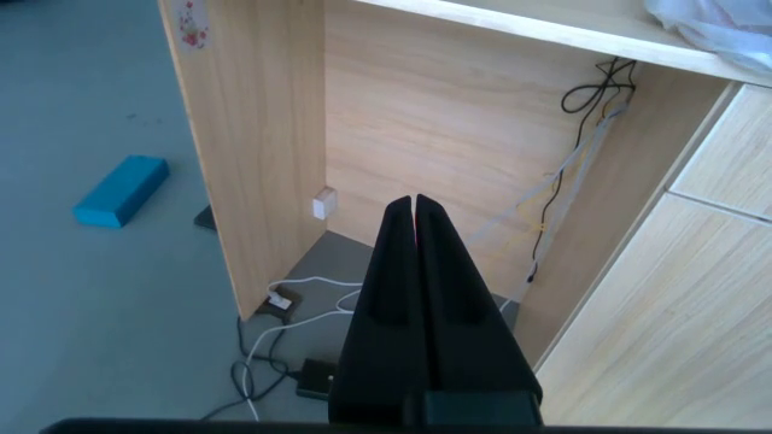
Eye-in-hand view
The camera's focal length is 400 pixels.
(1) Looking at this picture, how long is the blue box (m)? No need to be exact. Format: JSON
Solution: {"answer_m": 0.3}
(2) How far away from the viewer does the blue box sit (m)? No need to be exact. Format: JSON
Solution: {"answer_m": 1.4}
